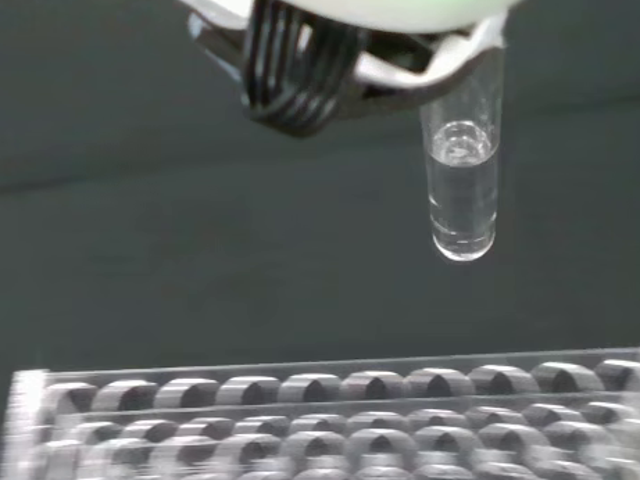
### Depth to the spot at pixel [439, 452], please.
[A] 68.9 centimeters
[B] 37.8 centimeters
B

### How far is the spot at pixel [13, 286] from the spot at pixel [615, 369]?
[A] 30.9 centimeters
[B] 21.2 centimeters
A

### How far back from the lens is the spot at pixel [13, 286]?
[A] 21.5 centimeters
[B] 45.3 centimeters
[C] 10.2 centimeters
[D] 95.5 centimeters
B

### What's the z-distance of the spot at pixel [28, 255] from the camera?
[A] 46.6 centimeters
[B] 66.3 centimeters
A

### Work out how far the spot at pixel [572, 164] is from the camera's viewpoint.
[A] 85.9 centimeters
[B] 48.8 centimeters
B

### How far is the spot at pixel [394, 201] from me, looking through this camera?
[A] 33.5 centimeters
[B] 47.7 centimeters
B

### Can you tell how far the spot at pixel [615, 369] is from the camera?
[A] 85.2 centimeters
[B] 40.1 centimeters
B

